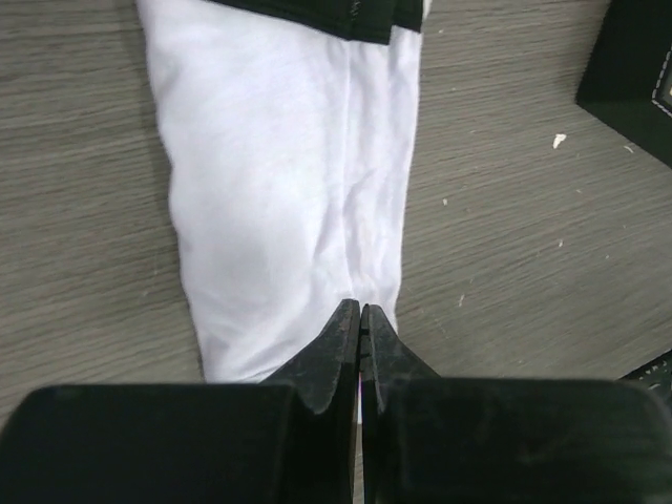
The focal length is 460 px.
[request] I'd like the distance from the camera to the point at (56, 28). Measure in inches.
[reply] Estimated at 5.8 in.
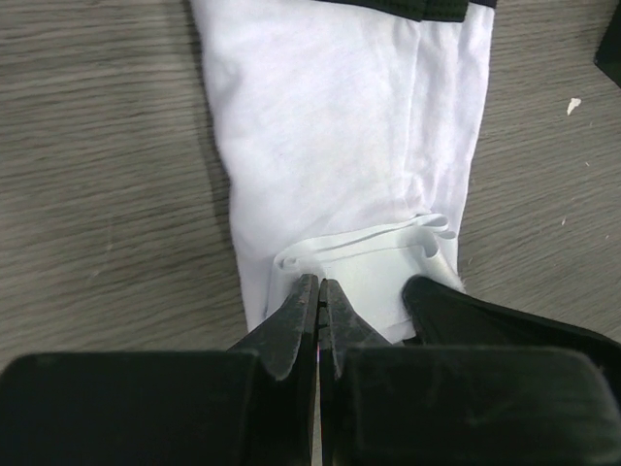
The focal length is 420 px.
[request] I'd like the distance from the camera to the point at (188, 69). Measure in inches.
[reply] Estimated at 5.0 in.
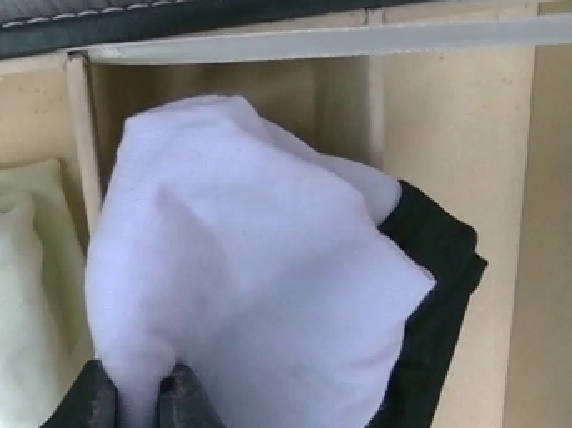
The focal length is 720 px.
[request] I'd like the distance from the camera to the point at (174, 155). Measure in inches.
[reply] Estimated at 5.3 in.
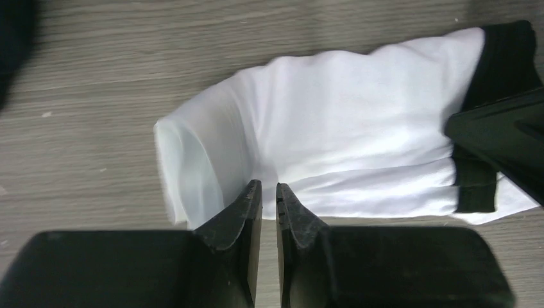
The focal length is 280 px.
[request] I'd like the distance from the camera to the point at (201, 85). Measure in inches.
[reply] Estimated at 6.3 in.
